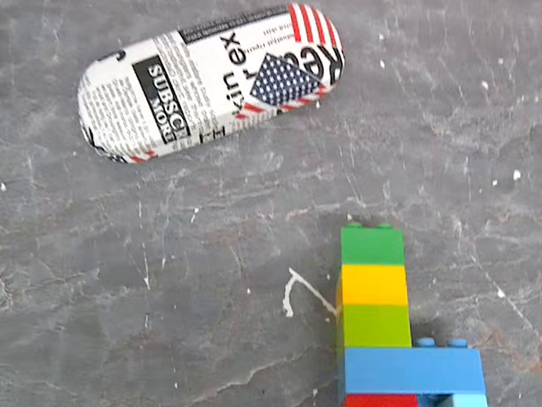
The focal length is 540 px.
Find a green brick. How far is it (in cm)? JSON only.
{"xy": [367, 246], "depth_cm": 26.8}
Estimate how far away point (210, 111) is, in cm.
30.2
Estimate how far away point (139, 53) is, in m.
0.30
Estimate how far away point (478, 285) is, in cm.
30.0
